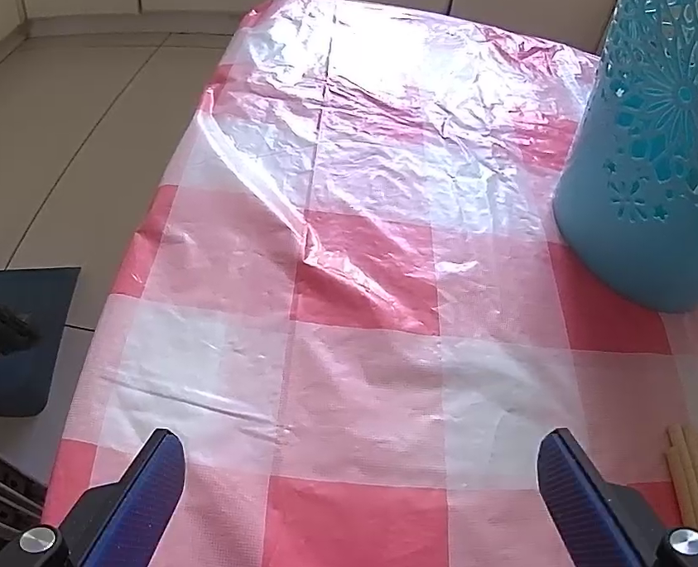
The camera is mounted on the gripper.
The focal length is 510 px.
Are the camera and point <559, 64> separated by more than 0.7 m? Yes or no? No.
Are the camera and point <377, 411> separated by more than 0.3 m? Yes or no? No.
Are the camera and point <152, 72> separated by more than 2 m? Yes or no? No.
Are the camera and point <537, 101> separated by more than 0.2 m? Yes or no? Yes.
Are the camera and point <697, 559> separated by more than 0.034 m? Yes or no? Yes.
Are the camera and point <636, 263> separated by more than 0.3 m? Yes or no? No.
